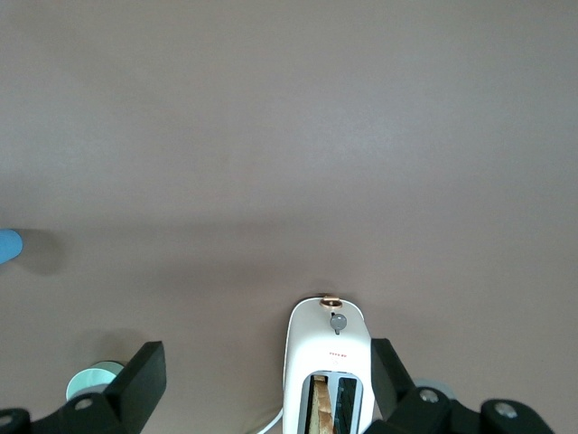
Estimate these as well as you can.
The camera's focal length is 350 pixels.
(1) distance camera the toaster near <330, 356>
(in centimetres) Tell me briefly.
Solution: 50.2 cm or so.
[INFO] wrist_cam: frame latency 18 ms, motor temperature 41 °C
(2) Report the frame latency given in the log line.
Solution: The frame latency is 18 ms.
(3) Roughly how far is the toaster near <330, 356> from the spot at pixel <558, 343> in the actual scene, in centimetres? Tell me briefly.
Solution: Looks like 47.3 cm.
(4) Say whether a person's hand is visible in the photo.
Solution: No, there is no person's hand in view.
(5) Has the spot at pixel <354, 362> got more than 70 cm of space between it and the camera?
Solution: nope
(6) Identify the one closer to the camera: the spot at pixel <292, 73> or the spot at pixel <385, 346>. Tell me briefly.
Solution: Should be the spot at pixel <385, 346>.
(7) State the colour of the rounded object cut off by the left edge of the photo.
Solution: The rounded object at the left edge is blue.
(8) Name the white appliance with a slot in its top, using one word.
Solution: Toaster
